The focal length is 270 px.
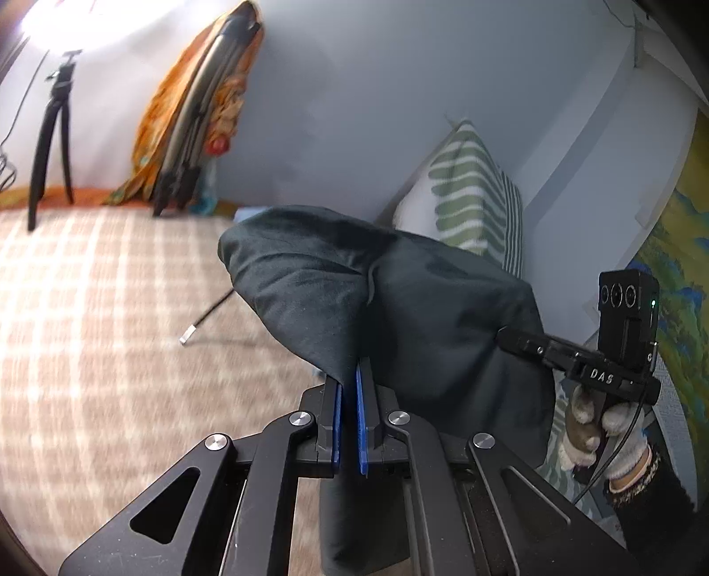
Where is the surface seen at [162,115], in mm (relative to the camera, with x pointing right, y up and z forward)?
(-232, 223, 225)

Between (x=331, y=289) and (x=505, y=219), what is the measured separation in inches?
30.36

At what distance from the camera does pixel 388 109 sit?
1.389 feet

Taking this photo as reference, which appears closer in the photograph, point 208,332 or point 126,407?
point 126,407

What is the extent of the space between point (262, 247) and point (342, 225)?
0.053 metres

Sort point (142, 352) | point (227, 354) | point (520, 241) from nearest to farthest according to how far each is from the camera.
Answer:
point (142, 352), point (227, 354), point (520, 241)

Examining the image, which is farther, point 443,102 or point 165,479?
point 443,102

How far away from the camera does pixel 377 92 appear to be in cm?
38.4

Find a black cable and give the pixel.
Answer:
(216, 305)

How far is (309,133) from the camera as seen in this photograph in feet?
1.264

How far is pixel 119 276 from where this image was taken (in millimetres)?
207

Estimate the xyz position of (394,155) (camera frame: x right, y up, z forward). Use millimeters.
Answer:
(92, 297, 523)

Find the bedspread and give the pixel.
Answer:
(111, 337)

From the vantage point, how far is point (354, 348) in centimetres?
11.5

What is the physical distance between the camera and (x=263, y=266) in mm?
132

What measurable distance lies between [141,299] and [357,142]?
0.430 m

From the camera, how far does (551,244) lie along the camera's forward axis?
99.0cm

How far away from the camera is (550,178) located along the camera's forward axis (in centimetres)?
78.5

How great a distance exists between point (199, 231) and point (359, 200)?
1.169 feet
